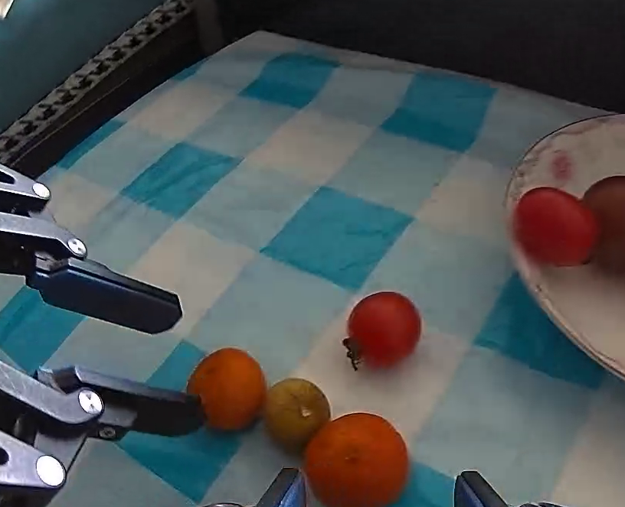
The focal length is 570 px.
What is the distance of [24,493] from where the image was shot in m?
0.110

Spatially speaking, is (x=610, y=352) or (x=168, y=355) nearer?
(x=610, y=352)

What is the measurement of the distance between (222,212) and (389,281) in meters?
0.103

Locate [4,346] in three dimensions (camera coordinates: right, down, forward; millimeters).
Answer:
(-161, 41, 261)

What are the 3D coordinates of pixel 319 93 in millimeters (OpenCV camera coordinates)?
(3, -107, 368)

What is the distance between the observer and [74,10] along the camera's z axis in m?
0.367

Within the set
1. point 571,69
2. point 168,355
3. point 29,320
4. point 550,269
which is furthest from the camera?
point 571,69

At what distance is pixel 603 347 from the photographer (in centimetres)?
19.7

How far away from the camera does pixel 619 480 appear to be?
16.8cm

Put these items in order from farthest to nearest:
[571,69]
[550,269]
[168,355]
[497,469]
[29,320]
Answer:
[571,69], [29,320], [168,355], [550,269], [497,469]

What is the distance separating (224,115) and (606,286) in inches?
10.22

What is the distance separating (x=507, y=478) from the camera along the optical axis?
0.589ft

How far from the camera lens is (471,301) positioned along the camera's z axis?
0.238 metres

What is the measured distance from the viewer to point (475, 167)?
29.8 cm

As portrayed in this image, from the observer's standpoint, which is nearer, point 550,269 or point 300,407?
point 300,407

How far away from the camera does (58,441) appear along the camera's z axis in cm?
13.1

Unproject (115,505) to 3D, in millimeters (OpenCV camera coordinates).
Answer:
(-80, 94, 196)

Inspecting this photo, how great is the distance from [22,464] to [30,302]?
0.190m

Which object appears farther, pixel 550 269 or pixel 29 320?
pixel 29 320

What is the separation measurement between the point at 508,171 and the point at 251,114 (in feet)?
0.553

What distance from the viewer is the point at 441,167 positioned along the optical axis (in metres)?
0.302

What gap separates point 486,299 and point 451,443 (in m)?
0.071

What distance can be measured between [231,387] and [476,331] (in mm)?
102
